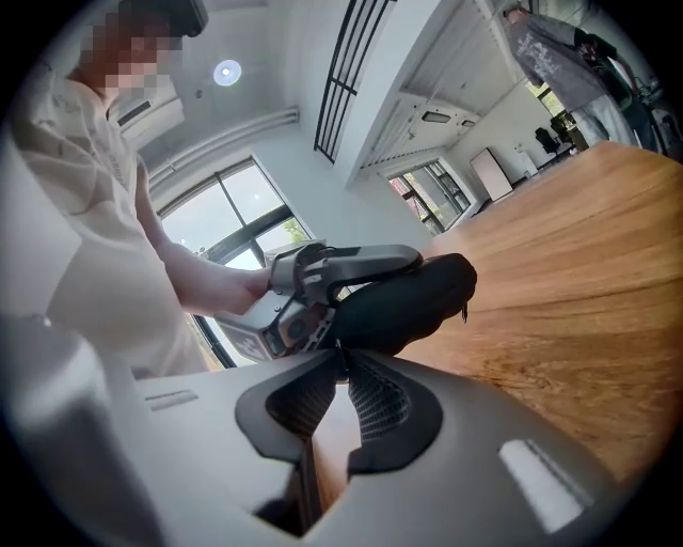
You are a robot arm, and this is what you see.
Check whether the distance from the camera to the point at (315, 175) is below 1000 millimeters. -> no
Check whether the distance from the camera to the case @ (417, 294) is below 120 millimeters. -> yes
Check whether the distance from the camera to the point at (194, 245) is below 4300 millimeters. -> yes
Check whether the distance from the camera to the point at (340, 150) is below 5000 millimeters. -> yes
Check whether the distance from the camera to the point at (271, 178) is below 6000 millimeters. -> yes
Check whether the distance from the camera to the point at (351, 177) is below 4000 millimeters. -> yes
